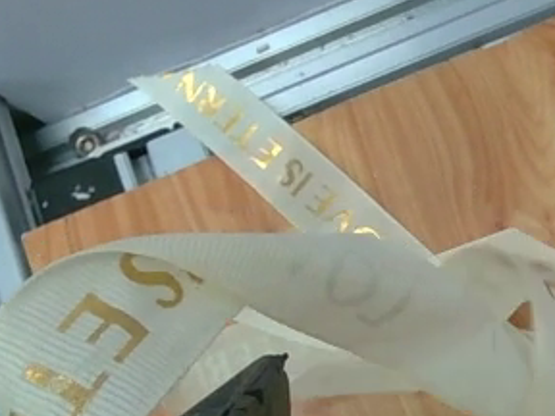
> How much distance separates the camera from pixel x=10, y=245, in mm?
320 millimeters
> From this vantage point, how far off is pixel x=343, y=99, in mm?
307 millimeters
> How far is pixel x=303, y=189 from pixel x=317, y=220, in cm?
1.2 centimeters
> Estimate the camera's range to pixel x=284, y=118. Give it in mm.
305 millimeters
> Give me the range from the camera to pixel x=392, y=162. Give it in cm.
29.0 centimeters
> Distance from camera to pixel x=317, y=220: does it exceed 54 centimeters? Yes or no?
No
